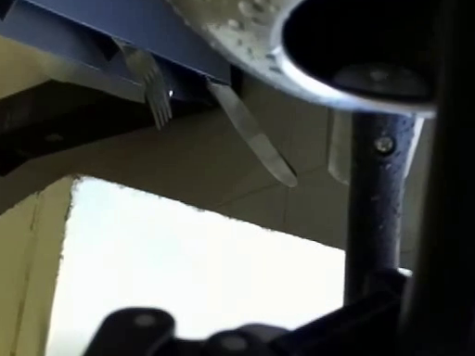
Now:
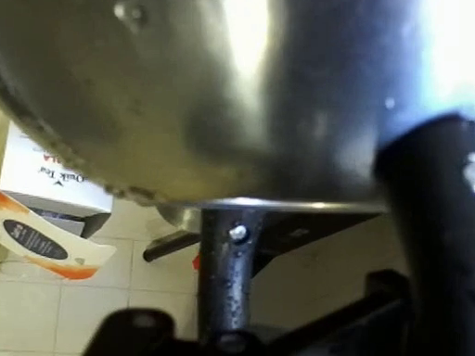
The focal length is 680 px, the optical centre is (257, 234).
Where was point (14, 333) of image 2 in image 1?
out of view
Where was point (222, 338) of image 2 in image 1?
on the gripper
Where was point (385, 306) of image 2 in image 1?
on the gripper
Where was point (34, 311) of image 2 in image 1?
out of view
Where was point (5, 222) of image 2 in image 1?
out of view
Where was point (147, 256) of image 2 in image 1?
out of view
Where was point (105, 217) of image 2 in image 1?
out of view
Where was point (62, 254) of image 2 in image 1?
out of view
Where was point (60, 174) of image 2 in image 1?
out of view
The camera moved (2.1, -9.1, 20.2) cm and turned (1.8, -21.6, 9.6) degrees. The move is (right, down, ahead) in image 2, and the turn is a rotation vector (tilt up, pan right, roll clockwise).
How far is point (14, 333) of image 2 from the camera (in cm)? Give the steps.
Same point in image 1: out of view, so can't triangulate
Depth ≈ 106.8 cm
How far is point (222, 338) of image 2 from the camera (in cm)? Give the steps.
Same point in image 1: it moves with the camera, so can't triangulate
Depth ≈ 12.3 cm
